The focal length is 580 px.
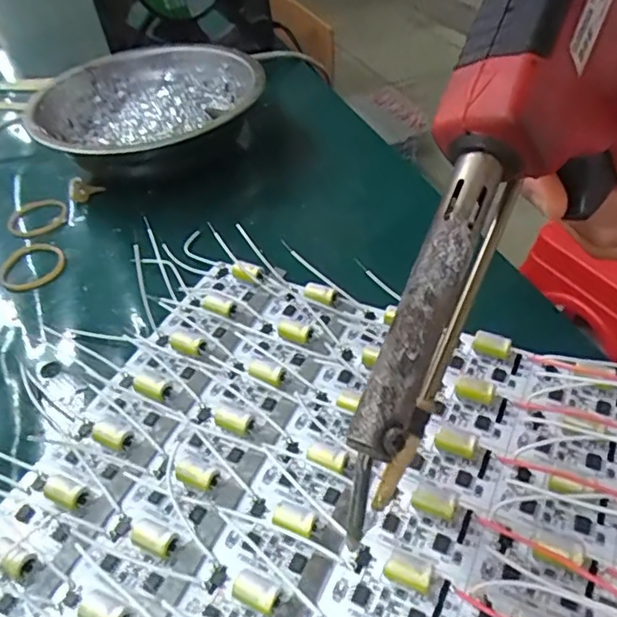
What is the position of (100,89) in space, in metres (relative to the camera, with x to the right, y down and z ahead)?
(-0.127, -0.133, 0.356)

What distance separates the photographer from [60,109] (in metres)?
0.337

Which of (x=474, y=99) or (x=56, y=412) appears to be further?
(x=56, y=412)

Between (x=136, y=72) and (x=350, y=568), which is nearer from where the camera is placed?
(x=350, y=568)

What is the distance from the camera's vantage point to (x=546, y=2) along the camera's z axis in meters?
0.156

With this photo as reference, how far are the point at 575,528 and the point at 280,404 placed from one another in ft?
0.328

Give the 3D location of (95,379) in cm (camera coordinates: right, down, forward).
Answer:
(-8.1, 2.7, 22.2)

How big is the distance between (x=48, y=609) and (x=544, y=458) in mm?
155

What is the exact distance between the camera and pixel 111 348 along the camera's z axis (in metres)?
0.237

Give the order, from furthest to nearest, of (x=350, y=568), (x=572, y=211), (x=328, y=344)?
(x=328, y=344) > (x=572, y=211) > (x=350, y=568)

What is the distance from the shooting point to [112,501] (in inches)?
7.28

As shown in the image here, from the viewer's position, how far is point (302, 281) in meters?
0.255

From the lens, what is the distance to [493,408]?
0.201 metres

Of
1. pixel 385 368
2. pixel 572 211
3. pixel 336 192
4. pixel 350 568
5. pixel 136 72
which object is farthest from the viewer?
pixel 136 72

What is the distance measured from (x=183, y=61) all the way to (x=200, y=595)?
0.311 m

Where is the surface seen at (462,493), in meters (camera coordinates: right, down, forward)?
(0.047, 0.057, 0.180)

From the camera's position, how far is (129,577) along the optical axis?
17.0 centimetres

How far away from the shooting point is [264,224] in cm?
28.9

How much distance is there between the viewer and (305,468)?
18.8cm

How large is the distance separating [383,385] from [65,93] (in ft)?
0.963

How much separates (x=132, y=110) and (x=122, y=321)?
0.160 metres

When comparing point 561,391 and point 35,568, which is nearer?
point 35,568

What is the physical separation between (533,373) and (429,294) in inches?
3.36
